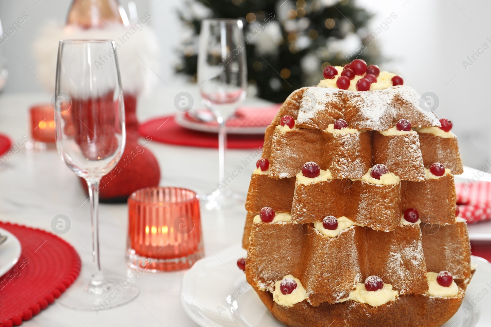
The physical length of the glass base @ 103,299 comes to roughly 6.8 cm.
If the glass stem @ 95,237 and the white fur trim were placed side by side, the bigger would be the white fur trim.
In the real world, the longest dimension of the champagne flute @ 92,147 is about 21.7 cm.
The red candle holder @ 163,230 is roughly 6.6 cm across.
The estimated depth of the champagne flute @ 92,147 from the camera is 64.6 cm.
